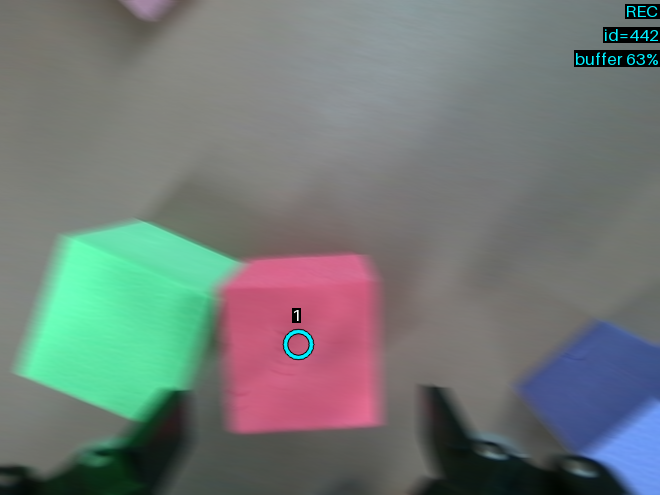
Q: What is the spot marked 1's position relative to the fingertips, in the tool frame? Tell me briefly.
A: 0.002m left, 0.023m up and 0.006m back to reach the spot marked 1.
